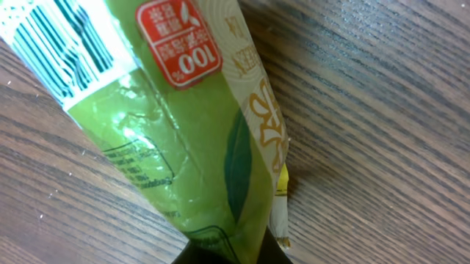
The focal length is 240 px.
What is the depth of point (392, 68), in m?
0.087
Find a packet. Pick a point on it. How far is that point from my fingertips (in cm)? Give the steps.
Where the fingertips would meet: pixel (232, 218), depth ≈ 9.5 cm
Packet: pixel (183, 125), depth ≈ 5.5 cm
Forward = object depth - fingertip depth = 5.5 - 9.5 = -4.0 cm
Right of the fingertips ≈ -1.1 cm
Down from the fingertips ≈ -3.6 cm
Distance = √(forward² + right² + down²) = √((-4.0)² + (-1.1)² + (-3.6)²) = 5.5 cm
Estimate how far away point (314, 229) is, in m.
0.114
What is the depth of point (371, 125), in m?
0.094
